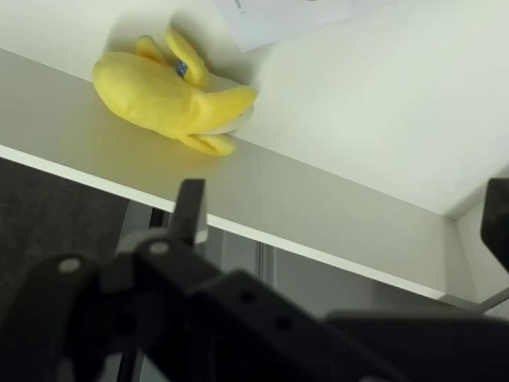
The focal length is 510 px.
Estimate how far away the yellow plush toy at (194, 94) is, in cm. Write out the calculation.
Physical span ≈ 12.0 cm
Opposite edges: (104, 55), (247, 117)
Span in pixels = sqrt((247 - 104)^2 + (117 - 55)^2) = 156 px
Distance = focal length * physical span / span in pixels = 510 * 12.0 / 156 = 39.2 cm
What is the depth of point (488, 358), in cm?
8.5
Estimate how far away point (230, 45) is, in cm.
40.6
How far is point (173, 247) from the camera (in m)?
0.116
